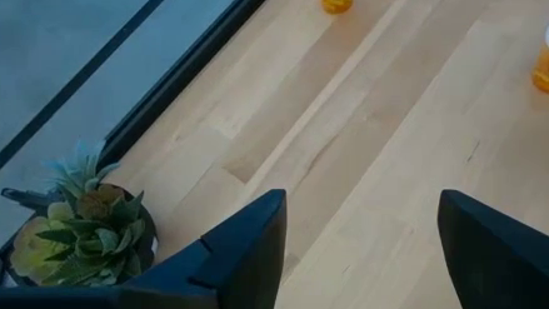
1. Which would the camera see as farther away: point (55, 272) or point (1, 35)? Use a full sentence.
Seen from the camera, of point (55, 272) and point (1, 35) the further one is point (1, 35).
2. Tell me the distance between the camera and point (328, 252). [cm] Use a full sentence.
From the viewpoint of this photo, point (328, 252) is 37.2 cm away.
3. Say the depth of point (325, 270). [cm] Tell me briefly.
The camera is separated from point (325, 270) by 36.6 cm.
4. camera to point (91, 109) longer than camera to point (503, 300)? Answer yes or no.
Yes.
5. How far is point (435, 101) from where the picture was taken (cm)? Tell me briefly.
The picture puts point (435, 101) at a depth of 39.7 cm.
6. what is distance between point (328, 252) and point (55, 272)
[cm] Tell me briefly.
Point (328, 252) and point (55, 272) are 22.0 cm apart.
